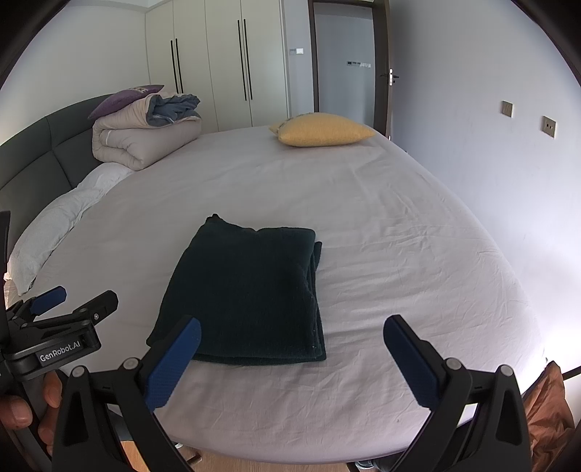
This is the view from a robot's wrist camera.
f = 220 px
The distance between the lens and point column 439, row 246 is 37 centimetres.
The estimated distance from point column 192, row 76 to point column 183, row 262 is 230 centimetres.
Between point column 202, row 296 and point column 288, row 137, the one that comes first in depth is point column 202, row 296.
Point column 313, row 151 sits 86 centimetres from the camera.
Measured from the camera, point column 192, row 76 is 156 centimetres away.
